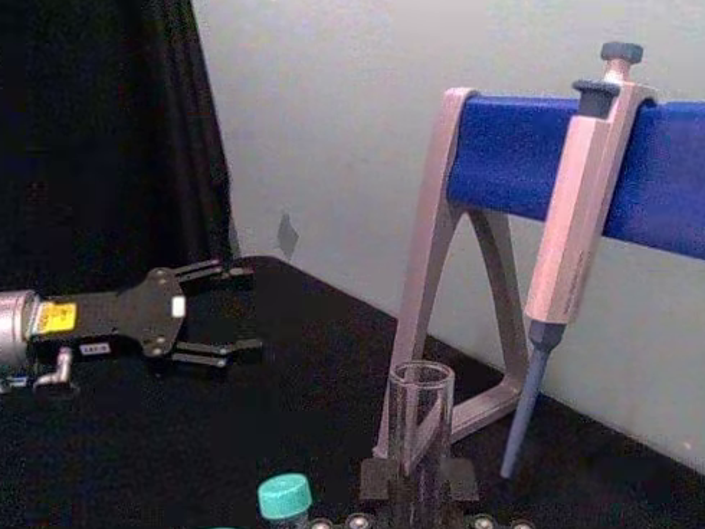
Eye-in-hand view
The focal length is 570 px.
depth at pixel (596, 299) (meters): 0.442
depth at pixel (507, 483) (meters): 0.402
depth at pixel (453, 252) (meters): 0.575
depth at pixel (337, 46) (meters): 0.655
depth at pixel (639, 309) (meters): 0.412
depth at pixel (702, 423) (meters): 0.388
